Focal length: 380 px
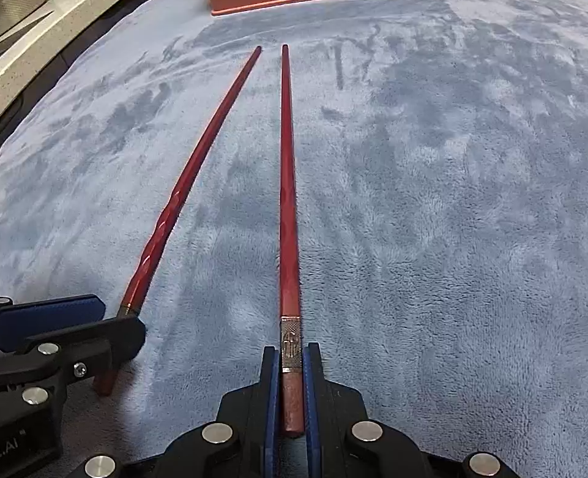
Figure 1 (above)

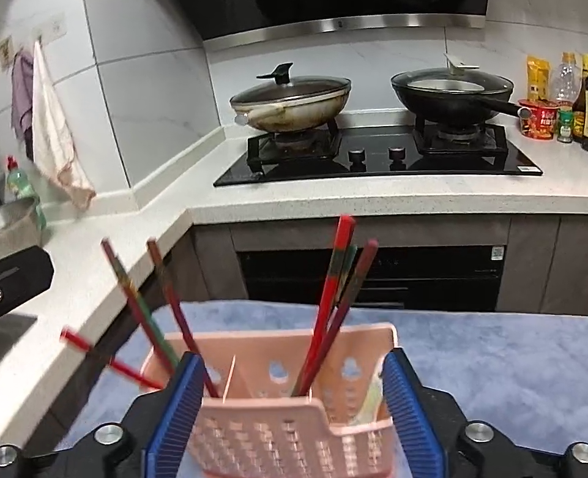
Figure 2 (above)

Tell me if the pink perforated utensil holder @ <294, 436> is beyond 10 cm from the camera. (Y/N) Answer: Y
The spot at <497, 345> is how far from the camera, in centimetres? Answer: 39.8 cm
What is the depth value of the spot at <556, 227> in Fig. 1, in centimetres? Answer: 12.9 cm
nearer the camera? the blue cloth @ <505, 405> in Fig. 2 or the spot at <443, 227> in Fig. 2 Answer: the blue cloth @ <505, 405> in Fig. 2
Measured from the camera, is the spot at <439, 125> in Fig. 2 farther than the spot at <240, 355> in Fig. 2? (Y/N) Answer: Y
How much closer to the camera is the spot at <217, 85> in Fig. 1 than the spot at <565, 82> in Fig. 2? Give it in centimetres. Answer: 68.0 cm
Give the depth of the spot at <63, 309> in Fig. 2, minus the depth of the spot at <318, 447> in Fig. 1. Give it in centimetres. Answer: 44.7 cm
